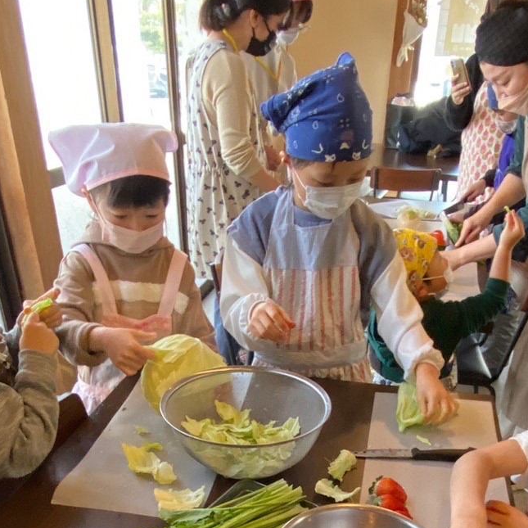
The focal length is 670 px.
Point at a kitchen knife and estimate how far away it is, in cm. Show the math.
Pixel: (417, 453)
Opposite edges: (354, 453), (471, 451)
Size in the image = sqrt((471 - 354)^2 + (453 - 451)^2) = 117 px
Real size ≈ 18.2 cm
Distance = focal length * real size / size in the image = 670 * 18.2 / 117 = 104.2 cm
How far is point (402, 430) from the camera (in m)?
1.13
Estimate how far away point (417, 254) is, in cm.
150.1
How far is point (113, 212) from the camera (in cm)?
133.8
